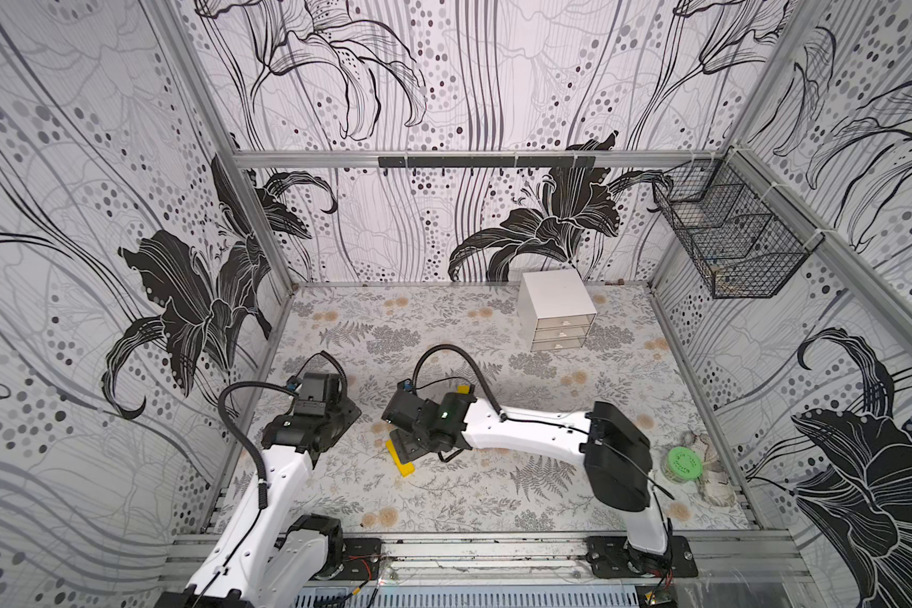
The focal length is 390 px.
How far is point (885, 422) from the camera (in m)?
0.61
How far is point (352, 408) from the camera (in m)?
0.74
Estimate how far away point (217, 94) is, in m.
0.83
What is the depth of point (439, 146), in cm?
93.4
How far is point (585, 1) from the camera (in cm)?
72.2
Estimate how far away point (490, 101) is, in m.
0.86
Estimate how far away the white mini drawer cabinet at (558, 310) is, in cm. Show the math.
Edges: (556, 271), (560, 350)
Actual span ≈ 21.7 cm
Apparent span = √((560 - 556)² + (350 - 271)²) = 79 px
Distance = focal length · actual span / apparent span = 390 · 21.7 / 79 = 107.1 cm
